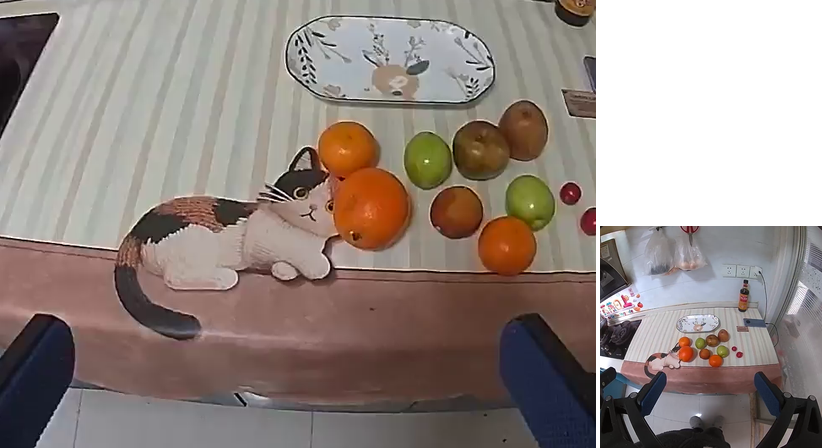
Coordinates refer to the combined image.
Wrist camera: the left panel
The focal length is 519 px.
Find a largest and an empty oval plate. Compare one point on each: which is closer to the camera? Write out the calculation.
Largest: at (372, 208), depth ≈ 49.4 cm
Empty oval plate: at (392, 60), depth ≈ 67.6 cm
Comparison: 49.4 < 67.6
Closer: largest
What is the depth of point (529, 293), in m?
0.492
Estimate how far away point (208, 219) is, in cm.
56.2
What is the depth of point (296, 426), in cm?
112.0
